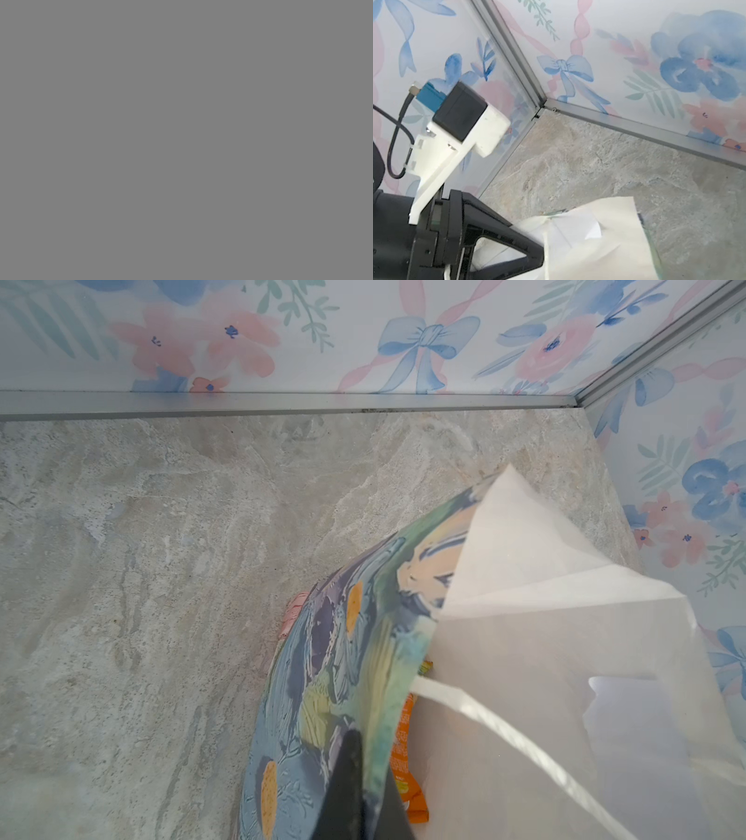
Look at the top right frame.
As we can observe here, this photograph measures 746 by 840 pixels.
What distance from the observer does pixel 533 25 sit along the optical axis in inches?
23.53

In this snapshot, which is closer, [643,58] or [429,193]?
[429,193]

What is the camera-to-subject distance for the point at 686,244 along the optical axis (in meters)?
0.46

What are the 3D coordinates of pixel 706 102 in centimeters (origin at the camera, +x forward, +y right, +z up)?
(49.4, 21.0, 5.1)

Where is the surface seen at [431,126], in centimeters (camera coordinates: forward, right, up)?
(20.1, -8.8, 0.9)

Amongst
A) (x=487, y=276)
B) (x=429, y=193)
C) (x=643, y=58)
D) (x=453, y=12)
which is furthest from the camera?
(x=453, y=12)

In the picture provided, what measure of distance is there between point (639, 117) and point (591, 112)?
10.7 cm

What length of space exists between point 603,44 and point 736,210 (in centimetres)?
29.4

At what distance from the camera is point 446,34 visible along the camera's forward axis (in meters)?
0.59

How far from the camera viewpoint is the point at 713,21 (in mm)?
393

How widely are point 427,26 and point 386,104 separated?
155 mm

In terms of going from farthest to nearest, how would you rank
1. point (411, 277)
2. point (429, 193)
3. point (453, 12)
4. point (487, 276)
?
point (453, 12), point (487, 276), point (429, 193), point (411, 277)

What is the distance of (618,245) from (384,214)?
6.60 inches

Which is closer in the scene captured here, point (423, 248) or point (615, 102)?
point (423, 248)

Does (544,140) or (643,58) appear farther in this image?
(544,140)

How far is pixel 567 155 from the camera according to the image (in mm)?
627

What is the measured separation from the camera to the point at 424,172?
0.697ft

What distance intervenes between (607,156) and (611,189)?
6.6 cm

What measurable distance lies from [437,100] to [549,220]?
120mm

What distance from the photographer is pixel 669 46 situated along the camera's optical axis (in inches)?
18.00

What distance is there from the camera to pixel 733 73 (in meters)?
0.43

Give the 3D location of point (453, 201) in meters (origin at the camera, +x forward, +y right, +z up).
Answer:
(0.226, -0.081, -0.043)

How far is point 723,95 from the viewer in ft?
1.53
